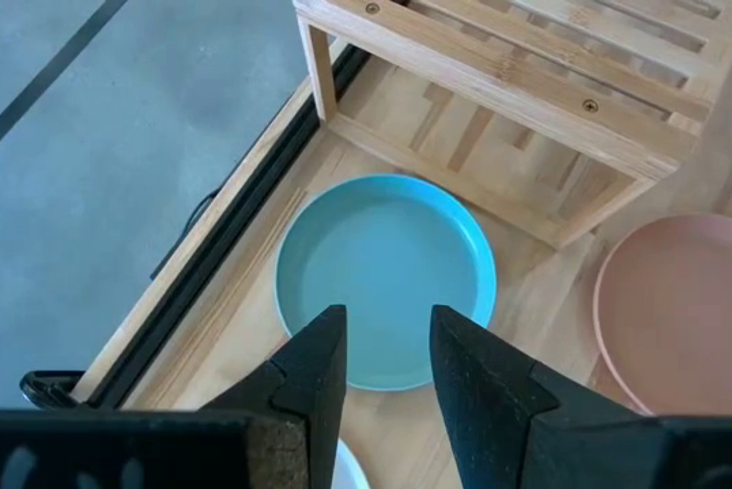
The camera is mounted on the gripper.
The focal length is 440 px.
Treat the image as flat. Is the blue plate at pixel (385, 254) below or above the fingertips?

above

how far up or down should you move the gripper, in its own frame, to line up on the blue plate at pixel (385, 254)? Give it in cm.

down by 8.5 cm

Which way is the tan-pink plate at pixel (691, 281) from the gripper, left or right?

right

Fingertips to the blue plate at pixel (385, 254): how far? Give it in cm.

roughly 29.0 cm

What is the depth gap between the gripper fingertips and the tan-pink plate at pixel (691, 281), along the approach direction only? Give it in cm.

roughly 24.8 cm

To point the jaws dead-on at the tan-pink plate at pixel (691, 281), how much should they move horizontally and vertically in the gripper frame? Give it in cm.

right by 28.0 cm, then down by 9.9 cm

